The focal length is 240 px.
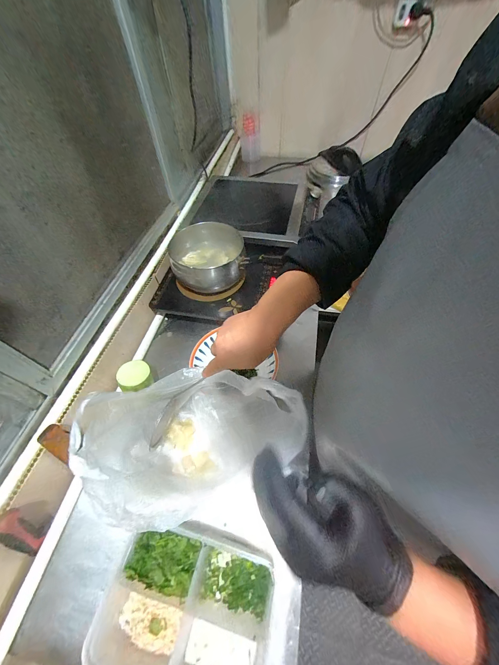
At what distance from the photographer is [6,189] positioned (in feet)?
1.14

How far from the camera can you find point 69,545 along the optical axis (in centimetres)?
41.5

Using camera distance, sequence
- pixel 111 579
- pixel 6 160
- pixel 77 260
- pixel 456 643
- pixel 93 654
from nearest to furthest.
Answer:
pixel 456 643 → pixel 93 654 → pixel 6 160 → pixel 111 579 → pixel 77 260

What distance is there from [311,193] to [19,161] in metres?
0.80

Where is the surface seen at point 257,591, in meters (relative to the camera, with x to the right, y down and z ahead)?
(0.012, 0.387, 0.366)

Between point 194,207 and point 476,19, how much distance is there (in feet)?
3.99

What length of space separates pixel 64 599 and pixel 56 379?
350mm

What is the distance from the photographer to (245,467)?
1.209 ft

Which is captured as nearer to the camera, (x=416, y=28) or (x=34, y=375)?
(x=34, y=375)

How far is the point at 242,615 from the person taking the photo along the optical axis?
35.4 cm

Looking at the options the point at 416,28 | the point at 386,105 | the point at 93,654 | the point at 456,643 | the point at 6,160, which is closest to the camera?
the point at 456,643

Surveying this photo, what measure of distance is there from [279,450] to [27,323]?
44.5 cm

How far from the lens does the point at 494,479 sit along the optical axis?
12.9 cm

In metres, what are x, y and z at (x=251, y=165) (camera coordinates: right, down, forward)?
(0.014, -0.972, 1.427)

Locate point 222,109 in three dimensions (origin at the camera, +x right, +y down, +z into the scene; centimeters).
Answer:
(-13.4, -111.0, 121.6)

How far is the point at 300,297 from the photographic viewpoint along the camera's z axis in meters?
0.32

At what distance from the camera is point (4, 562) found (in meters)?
0.37

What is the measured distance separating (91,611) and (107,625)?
1.94 inches

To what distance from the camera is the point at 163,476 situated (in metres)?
0.44

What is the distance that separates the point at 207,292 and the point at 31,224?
13.78 inches

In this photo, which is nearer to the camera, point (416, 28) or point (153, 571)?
point (153, 571)

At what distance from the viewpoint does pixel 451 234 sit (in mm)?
178

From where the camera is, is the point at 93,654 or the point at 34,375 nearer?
the point at 93,654
